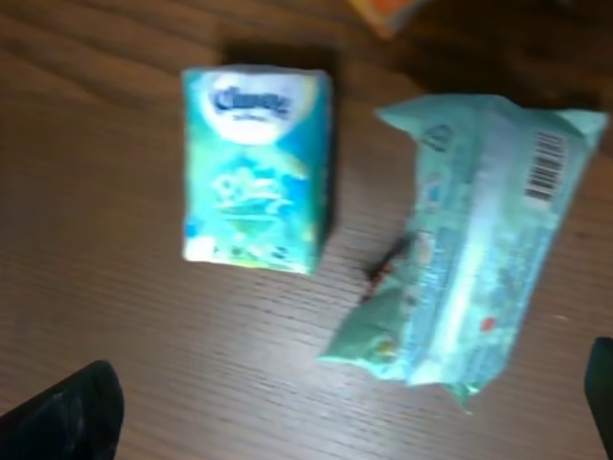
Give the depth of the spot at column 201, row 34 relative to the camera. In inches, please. About 7.5 in
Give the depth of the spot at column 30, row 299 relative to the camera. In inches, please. About 9.3 in
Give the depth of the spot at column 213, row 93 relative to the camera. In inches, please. About 6.5 in
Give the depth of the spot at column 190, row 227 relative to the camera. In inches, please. About 7.0 in
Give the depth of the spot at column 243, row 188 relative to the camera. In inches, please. About 6.6 in
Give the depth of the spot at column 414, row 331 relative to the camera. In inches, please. About 5.9 in
